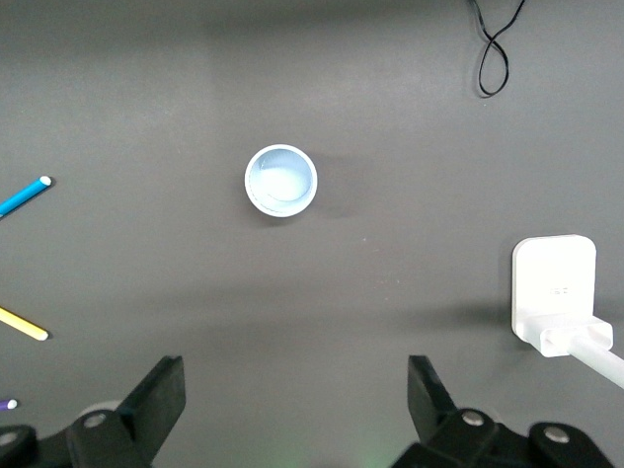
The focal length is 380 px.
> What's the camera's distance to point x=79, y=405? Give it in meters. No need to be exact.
approximately 0.66 m
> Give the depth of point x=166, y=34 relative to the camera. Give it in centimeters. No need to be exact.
approximately 54 cm
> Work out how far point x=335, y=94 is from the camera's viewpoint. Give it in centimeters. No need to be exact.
approximately 55 cm
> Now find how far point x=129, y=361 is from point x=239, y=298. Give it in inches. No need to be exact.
approximately 9 in
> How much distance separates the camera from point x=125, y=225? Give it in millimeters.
approximately 599 mm
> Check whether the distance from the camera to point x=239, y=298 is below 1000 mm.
yep
